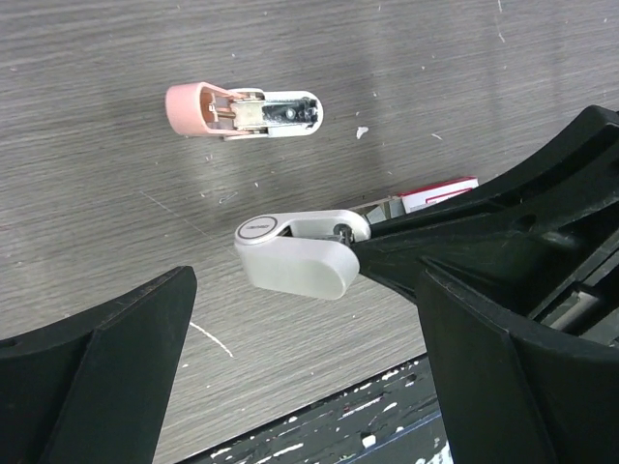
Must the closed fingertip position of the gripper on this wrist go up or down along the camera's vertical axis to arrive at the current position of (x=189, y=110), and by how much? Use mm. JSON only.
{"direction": "up", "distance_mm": 69}

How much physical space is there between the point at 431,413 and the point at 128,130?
33.0cm

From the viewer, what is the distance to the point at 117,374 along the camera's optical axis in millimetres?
90

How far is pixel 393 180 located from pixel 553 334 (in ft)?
0.677

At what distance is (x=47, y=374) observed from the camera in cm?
6.6

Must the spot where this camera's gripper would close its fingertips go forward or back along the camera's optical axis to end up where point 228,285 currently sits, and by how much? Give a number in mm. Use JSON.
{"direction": "forward", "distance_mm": 100}

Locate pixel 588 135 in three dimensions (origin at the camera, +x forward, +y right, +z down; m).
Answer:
(0.143, 0.107, -0.037)

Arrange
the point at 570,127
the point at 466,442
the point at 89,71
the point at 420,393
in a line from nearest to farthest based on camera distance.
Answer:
1. the point at 466,442
2. the point at 570,127
3. the point at 89,71
4. the point at 420,393

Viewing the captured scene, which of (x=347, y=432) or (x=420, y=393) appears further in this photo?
(x=420, y=393)

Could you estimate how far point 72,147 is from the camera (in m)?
0.205

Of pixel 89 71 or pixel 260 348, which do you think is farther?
pixel 260 348

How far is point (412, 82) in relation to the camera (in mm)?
272

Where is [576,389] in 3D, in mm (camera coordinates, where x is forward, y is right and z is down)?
(61, 43, 25)

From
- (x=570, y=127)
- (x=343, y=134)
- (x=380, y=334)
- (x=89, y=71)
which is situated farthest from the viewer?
(x=380, y=334)

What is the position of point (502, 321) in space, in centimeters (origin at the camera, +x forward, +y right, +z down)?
(9.2, 4.7, 2.2)

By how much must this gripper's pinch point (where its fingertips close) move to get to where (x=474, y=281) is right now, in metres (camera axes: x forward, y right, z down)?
(0.018, 0.075, 0.005)

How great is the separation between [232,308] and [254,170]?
0.093m

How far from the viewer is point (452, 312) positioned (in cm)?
11.2

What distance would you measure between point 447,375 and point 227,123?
16.0 centimetres

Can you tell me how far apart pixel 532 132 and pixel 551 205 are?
22.5cm

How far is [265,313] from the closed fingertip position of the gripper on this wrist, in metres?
0.123

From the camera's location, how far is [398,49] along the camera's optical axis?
10.39 inches

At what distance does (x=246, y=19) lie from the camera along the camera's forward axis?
22.5 centimetres

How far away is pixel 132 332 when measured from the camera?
0.320ft

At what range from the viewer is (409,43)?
0.266 metres

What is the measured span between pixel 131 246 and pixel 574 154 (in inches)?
8.93

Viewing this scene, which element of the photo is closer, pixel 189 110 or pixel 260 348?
pixel 189 110
